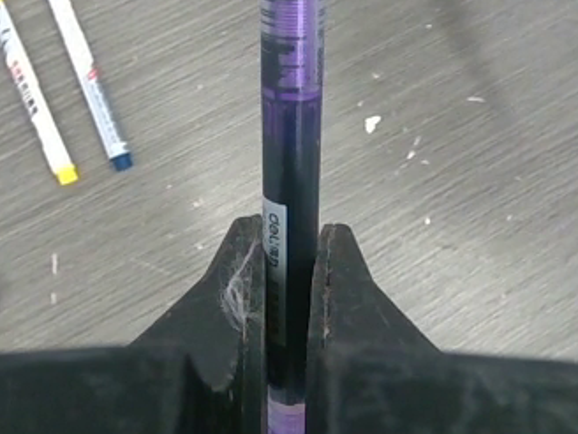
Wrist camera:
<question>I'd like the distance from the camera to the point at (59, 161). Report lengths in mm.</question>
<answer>About 348 millimetres from the camera.</answer>
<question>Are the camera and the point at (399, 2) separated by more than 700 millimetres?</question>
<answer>no</answer>
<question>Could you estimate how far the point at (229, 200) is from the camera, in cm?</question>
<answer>Roughly 37.1 centimetres from the viewpoint.</answer>
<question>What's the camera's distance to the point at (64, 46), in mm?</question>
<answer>The camera is 357 millimetres from the point at (64, 46).</answer>
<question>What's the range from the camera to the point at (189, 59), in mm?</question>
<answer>368 millimetres.</answer>
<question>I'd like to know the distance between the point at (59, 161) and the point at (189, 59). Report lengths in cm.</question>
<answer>They're about 8.7 centimetres apart.</answer>
